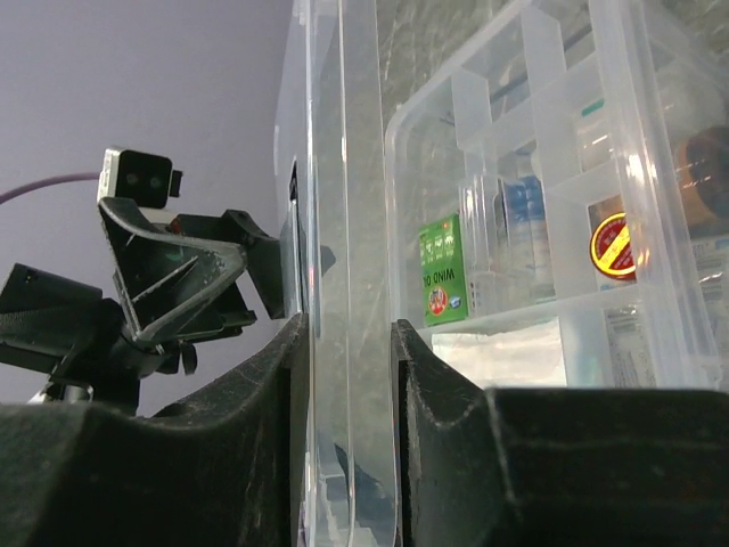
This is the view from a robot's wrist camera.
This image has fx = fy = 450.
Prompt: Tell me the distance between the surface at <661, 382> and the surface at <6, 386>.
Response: 31.0 inches

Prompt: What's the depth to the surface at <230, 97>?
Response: 30.7 inches

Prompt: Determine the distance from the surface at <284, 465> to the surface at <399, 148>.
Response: 8.9 inches

